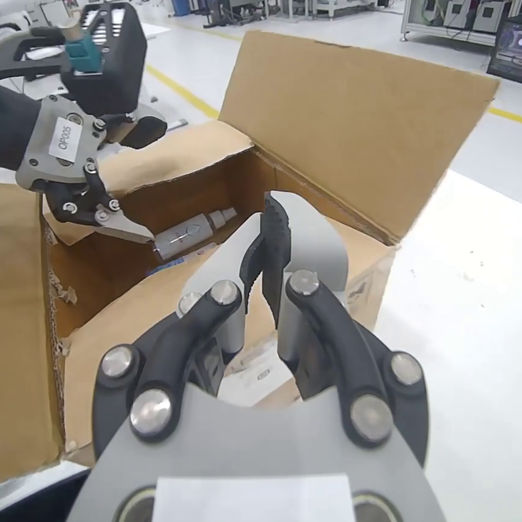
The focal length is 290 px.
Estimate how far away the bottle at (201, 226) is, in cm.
42.0
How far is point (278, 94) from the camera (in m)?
0.316
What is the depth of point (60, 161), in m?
0.212
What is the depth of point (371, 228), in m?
0.235
